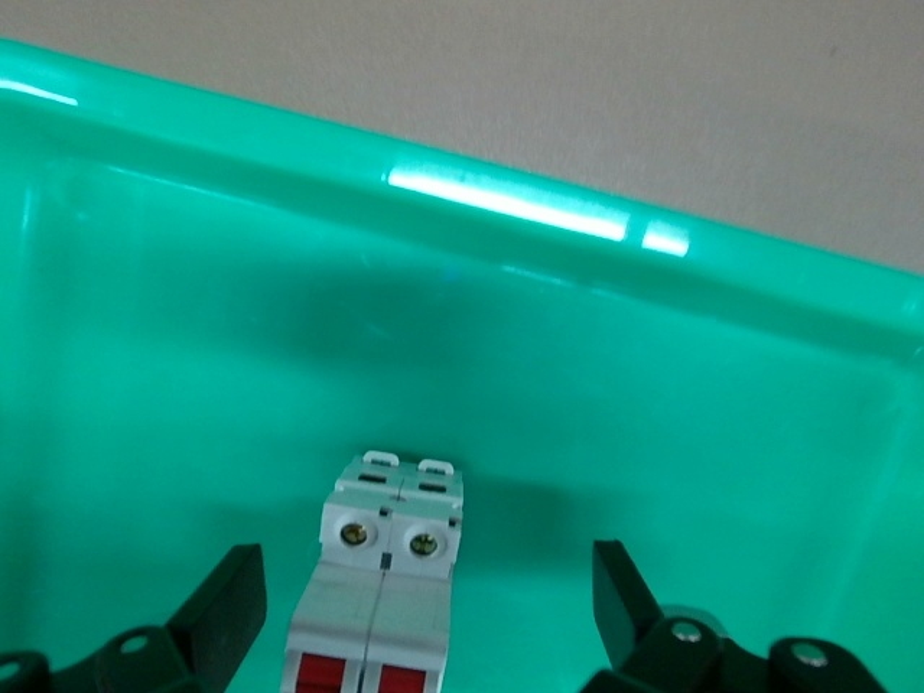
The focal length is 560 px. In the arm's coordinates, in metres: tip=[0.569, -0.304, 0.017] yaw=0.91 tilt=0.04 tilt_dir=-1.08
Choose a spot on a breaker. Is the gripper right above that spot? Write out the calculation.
Breaker: at (378, 585)
Going straight down, the gripper lands at: (428, 552)
Gap right in the image ≈ -0.011 m
Gap up in the image ≈ 0.006 m (measured parallel to the ground, though from here the point appears below the landing spot)
Image right, in the arm's axes = (cos(yaw), sin(yaw)) = (cos(0.91), sin(0.91)) = (0.614, 0.790)
Image up, in the arm's axes = (-sin(yaw), cos(yaw)) = (-0.790, 0.614)
Move = gap right * image right + gap up * image up = -0.011 * (0.614, 0.790) + 0.006 * (-0.790, 0.614) = (-0.011, -0.005) m
Goal = tip + move = (0.569, -0.304) + (-0.011, -0.005) = (0.558, -0.309) m
Distance to move = sqrt((-0.011)^2 + (-0.005)^2) = 0.012 m
Lined up (within 0.02 m)? 0.012 < 0.02, so yes
